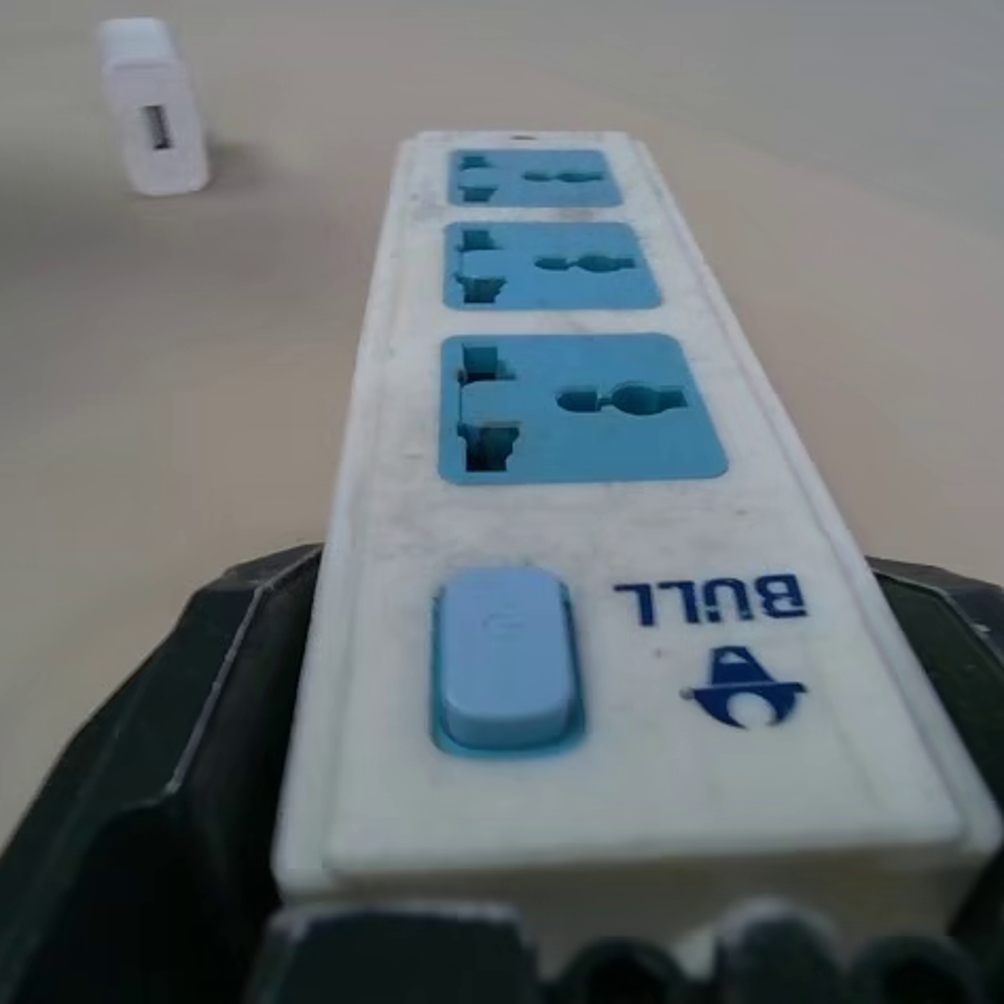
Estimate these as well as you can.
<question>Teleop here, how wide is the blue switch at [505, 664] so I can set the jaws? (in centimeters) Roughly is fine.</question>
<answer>That'd be about 1 cm.</answer>
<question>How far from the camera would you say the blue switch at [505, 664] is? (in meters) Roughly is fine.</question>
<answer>Approximately 0.07 m.</answer>
